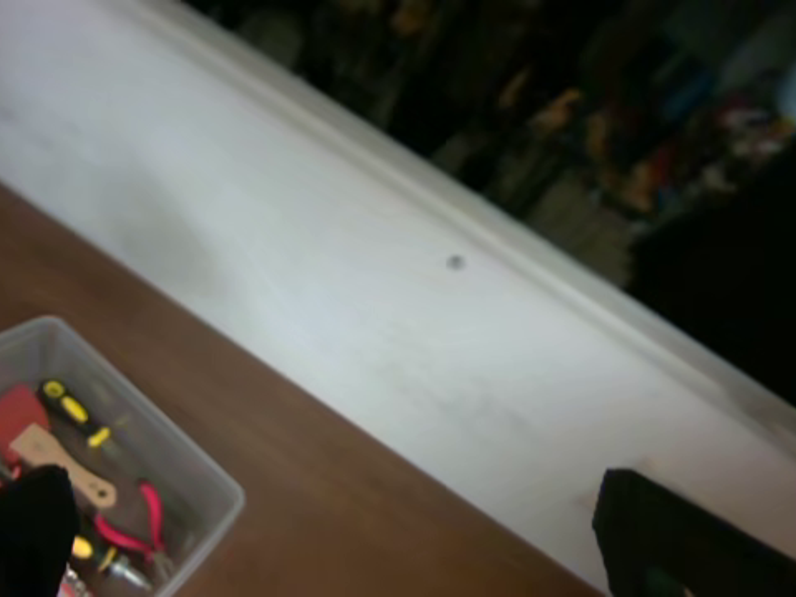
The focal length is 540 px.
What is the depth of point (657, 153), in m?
0.69
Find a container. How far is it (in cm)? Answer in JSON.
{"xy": [38, 350], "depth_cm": 63.4}
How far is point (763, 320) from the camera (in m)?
0.71
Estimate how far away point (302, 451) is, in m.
0.76
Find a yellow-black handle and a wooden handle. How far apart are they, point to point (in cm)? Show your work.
Yellow-black handle: at (65, 405), depth ≈ 63.4 cm
Wooden handle: at (38, 448), depth ≈ 59.5 cm
Offset across the image ≈ 4.2 cm
Depth offset = 63.4 - 59.5 = 3.9 cm
Distance = √(offset across the image² + depth offset²) = √(4.2² + 3.9²) = 5.7 cm
